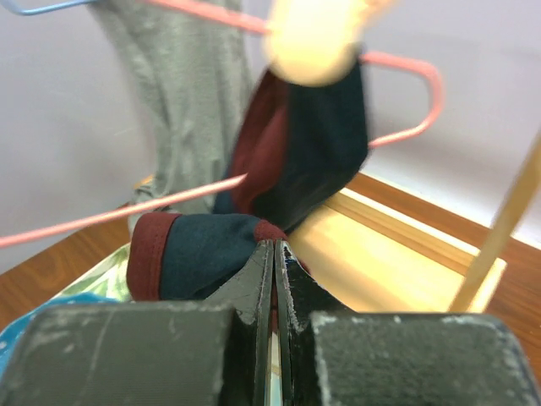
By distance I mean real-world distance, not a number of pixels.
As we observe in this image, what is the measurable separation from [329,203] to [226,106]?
9.97 inches

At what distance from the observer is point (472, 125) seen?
1.757 feet

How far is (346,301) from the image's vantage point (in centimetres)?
46.4

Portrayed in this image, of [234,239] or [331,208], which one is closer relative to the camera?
[234,239]

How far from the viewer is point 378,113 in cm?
64.3

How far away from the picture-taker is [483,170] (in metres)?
0.56

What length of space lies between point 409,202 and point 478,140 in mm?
153

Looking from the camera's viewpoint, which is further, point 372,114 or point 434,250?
point 372,114

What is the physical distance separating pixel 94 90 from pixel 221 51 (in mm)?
269

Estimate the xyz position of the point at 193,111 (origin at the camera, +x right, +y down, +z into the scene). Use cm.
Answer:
(-11.0, -12.7, 43.4)

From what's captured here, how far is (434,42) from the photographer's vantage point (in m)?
0.51

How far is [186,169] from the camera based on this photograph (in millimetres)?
448

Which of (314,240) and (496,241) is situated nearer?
(496,241)

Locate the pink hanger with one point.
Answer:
(127, 211)

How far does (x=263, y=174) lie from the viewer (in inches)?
7.02

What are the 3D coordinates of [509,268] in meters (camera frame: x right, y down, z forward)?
(0.353, 0.092, 0.499)

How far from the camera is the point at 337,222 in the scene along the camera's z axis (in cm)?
58.0

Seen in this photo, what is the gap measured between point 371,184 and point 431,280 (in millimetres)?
241
